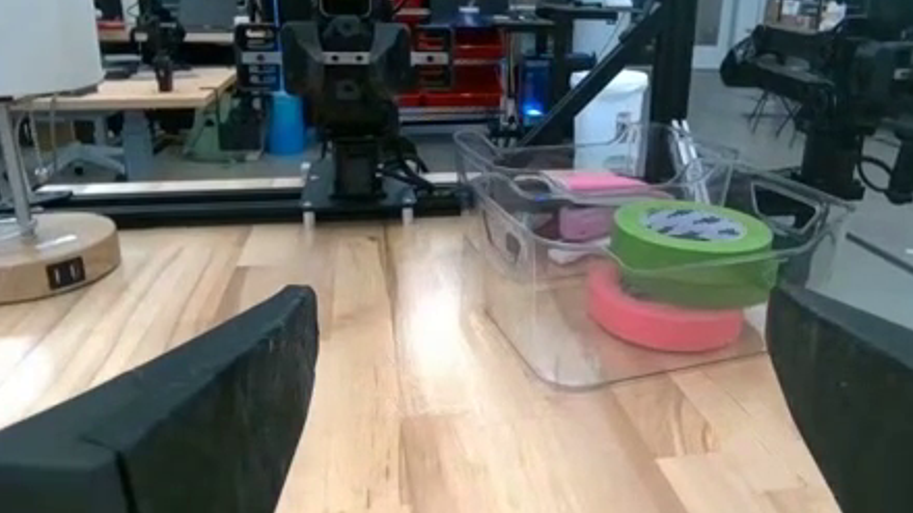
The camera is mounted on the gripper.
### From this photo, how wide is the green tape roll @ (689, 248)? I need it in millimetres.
Probably around 124 millimetres.

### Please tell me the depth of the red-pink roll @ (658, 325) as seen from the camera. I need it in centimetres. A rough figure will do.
About 50 centimetres from the camera.

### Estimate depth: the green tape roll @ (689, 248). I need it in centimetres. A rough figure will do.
48 centimetres or so.

